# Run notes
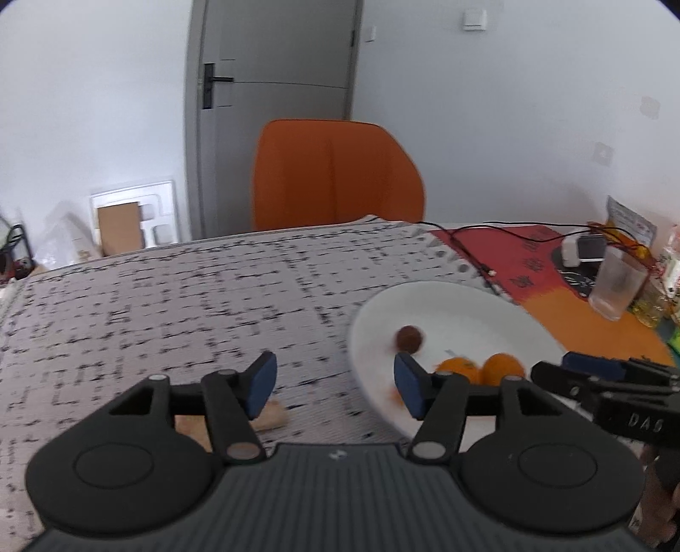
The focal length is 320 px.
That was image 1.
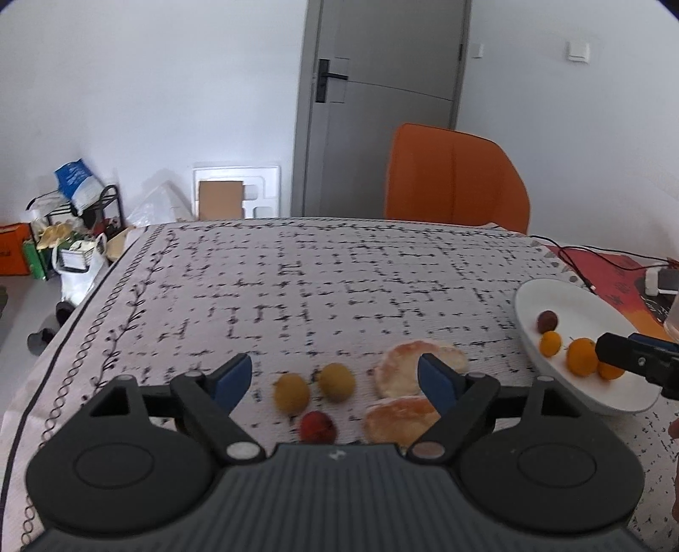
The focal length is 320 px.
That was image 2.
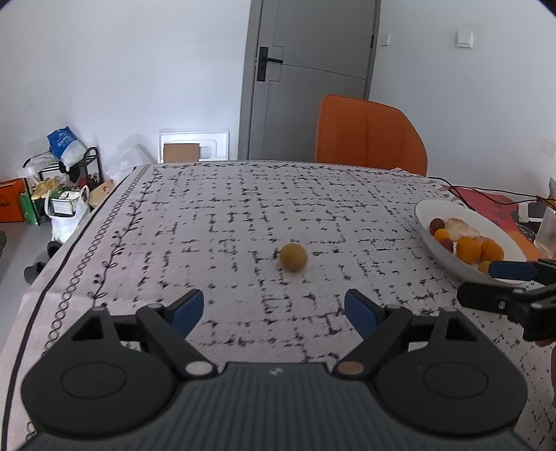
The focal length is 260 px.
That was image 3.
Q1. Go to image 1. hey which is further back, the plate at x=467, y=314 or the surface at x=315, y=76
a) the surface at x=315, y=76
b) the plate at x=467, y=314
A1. a

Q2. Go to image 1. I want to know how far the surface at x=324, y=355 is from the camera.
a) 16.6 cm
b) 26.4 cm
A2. b

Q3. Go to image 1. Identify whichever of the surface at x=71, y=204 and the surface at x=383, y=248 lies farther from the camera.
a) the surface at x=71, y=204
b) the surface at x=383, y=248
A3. a

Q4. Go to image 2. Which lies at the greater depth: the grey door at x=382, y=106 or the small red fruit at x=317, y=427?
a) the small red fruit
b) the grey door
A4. b

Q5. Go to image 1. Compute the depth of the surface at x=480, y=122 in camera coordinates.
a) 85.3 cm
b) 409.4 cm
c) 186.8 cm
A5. a

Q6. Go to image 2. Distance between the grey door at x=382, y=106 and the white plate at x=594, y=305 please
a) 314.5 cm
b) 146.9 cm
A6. b

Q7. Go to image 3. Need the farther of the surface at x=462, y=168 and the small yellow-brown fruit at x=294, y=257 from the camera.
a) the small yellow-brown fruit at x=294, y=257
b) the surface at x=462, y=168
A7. b

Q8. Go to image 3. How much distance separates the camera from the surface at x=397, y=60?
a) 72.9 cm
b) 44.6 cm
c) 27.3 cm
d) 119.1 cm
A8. d

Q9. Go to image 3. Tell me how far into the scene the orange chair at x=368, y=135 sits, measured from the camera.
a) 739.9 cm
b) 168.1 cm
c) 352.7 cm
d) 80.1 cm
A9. d

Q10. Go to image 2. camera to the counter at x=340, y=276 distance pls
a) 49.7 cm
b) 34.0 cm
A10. b

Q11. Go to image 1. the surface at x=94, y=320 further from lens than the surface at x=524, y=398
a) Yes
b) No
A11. a

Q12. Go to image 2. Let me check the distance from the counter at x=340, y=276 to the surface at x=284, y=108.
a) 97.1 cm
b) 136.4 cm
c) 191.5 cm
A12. b

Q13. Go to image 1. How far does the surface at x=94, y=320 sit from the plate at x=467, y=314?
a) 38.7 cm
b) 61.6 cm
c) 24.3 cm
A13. a

